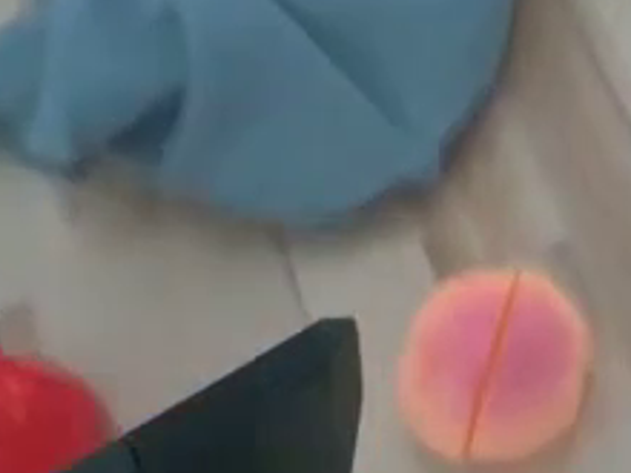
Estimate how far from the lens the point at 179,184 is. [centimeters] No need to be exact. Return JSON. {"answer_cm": 32}
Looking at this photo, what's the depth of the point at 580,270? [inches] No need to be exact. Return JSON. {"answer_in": 11}
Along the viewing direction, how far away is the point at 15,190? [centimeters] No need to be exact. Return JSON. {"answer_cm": 39}
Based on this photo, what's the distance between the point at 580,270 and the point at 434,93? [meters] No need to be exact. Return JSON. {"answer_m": 0.07}
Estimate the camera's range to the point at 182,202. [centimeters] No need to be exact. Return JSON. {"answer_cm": 35}
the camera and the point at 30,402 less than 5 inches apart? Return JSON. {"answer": false}
